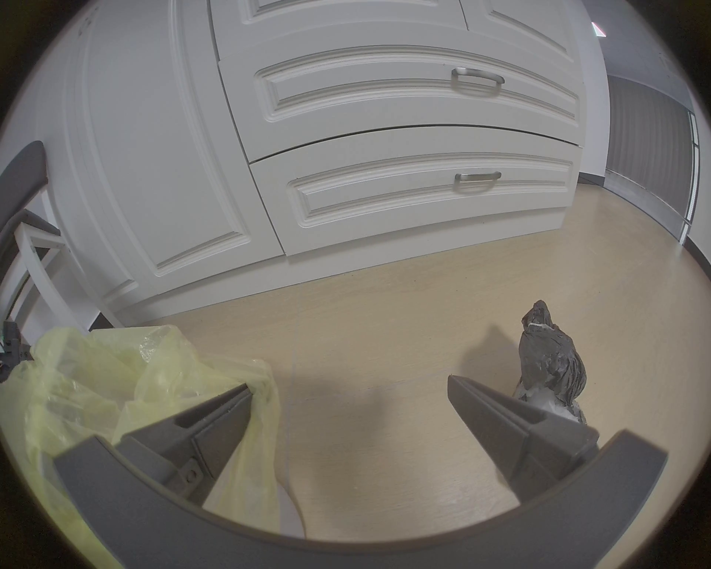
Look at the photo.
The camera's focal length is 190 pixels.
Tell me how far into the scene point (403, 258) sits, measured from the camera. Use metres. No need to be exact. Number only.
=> 0.42
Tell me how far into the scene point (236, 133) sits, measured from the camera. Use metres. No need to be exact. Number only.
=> 0.22
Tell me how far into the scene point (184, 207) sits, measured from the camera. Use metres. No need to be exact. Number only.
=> 0.27
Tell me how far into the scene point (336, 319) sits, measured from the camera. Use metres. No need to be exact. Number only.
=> 0.34
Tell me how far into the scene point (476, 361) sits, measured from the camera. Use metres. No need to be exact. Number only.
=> 0.23
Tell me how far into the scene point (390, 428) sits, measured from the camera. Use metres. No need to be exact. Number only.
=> 0.19
